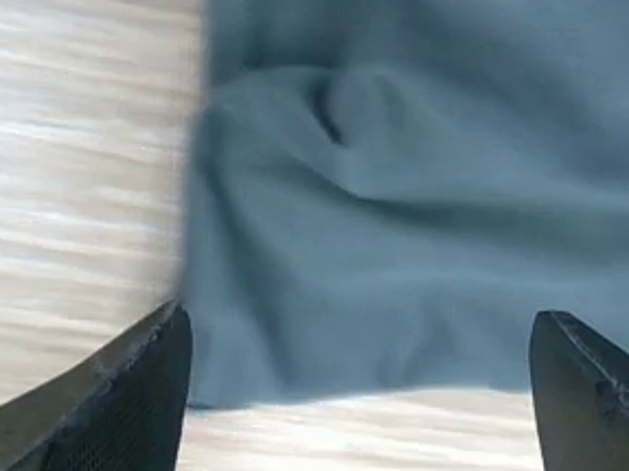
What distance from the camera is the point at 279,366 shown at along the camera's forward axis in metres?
0.29

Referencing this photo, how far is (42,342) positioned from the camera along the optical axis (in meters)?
0.29

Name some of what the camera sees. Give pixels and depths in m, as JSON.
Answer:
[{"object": "grey cloth", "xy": [603, 84], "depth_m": 0.255}]

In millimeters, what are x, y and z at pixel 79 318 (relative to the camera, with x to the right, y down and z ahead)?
(-75, 27, 285)

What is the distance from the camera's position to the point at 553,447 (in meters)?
0.13

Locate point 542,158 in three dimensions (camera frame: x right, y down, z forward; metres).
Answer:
(0.071, -0.024, 0.264)

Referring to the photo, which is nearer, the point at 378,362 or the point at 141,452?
the point at 141,452

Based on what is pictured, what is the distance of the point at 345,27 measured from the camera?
0.25m

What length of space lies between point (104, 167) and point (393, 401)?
0.408 feet

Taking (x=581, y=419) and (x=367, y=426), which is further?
(x=367, y=426)

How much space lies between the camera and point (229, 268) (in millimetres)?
277

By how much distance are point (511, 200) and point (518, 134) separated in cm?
2.2

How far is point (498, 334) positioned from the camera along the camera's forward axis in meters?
0.29

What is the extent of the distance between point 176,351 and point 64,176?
14.1cm

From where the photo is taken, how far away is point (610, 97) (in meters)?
0.26

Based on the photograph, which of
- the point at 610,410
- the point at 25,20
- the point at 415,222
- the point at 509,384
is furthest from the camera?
the point at 509,384

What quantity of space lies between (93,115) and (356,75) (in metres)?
0.08

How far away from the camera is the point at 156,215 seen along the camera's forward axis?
10.71 inches
